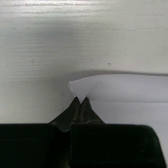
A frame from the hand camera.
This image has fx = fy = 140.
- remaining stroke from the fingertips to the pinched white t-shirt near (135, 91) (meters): 0.029
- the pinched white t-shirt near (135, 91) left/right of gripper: right
